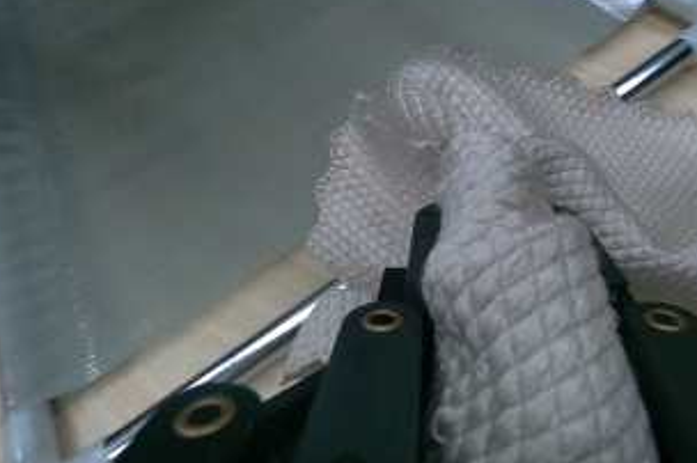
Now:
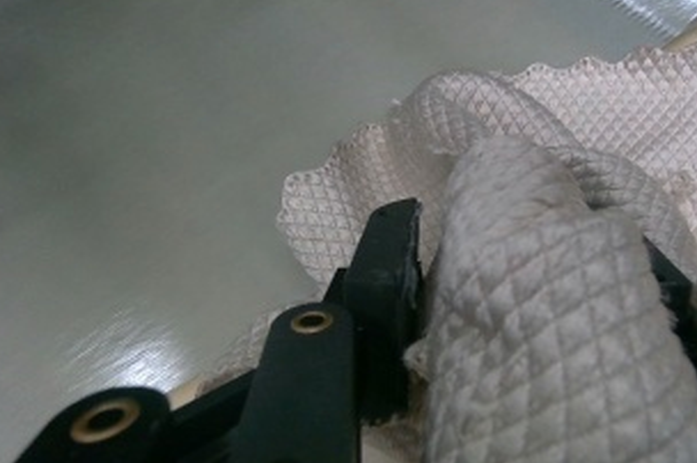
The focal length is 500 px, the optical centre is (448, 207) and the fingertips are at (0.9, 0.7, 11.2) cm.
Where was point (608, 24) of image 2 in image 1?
[578, 15]
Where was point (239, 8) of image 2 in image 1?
[300, 16]
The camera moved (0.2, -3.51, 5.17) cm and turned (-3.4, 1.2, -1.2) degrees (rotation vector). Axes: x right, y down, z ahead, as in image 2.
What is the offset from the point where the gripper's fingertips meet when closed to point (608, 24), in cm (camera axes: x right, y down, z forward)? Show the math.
Same point in image 1: (578, 15)
Lens distortion: small
With the camera's turn undone = (578, 15) rotated by (3.4, -1.2, 1.2) degrees = (574, -16)
Shift in y = -16 − 24 = -40 px
Pixels from centre = -16 − 207 = -223 px
Depth = (focal length × move down − pixels from centre × move ahead) ÷ shift = (500 × (-3.51) − (-223) × 5.17) ÷ (-40) = (-1755 − (-1152.91)) ÷ (-40) = -602.09 ÷ (-40) = 15.1 cm
Right of the camera = (x − centre x) × depth ÷ focal length = (608 − 448) × 15.1 ÷ 500 = 4.8 cm
Down from the camera = (y − centre y) × depth ÷ focal length = (24 − 207) × 15.1 ÷ 500 = -5.5 cm
Offset = (right, down, depth) − fingertips = (4.8, -5.5, 15.1) − (0.9, 0.7, 11.2) = (3.9, -6.2, 3.9) cm
Between the fingers? no
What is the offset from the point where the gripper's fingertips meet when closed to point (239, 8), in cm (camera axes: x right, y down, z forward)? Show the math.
Same point in image 1: (300, 16)
Lens distortion: small
With the camera's turn undone = (300, 16) rotated by (3.4, -1.2, 1.2) degrees = (289, -24)
Shift in x = 289 − 239 = 50 px
Pixels from centre = 289 − 448 = -159 px
Depth = (focal length × move right − pixels from centre × move ahead) ÷ shift = (500 × 0.2 − (-159) × 5.17) ÷ 50 = (100 − (-822.03)) ÷ 50 = 922.03 ÷ 50 = 18.4 cm
Right of the camera = (x − centre x) × depth ÷ focal length = (239 − 448) × 18.4 ÷ 500 = -7.7 cm
Down from the camera = (y − centre y) × depth ÷ focal length = (8 − 207) × 18.4 ÷ 500 = -7.3 cm
Offset = (right, down, depth) − fingertips = (-7.7, -7.3, 18.4) − (0.9, 0.7, 11.2) = (-8.6, -8.0, 7.2) cm
Between the fingers? no
